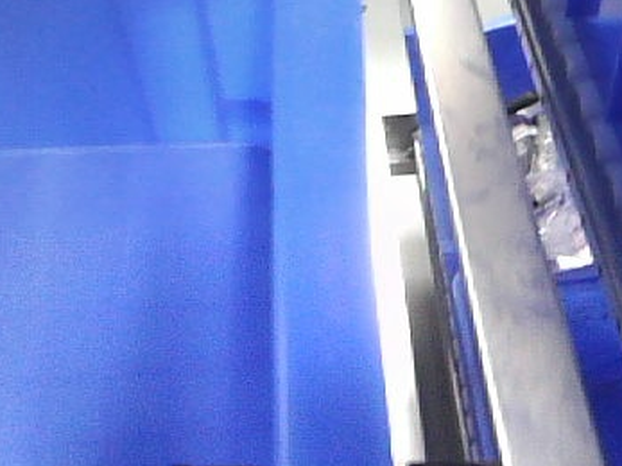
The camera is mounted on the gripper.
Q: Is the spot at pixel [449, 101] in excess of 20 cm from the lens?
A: Yes
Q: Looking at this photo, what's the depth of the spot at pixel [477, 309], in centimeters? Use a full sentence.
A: Measured from the camera, the spot at pixel [477, 309] is 35.1 cm away.
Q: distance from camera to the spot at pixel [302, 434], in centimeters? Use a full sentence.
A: The spot at pixel [302, 434] has a depth from the camera of 12.3 cm.
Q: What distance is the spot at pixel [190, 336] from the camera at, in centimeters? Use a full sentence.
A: From where the picture was taken, the spot at pixel [190, 336] is about 29.6 cm away.
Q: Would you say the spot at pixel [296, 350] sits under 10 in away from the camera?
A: Yes
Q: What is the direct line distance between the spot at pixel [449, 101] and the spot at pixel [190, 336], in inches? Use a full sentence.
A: The vector from the spot at pixel [449, 101] to the spot at pixel [190, 336] has a length of 7.9 in.
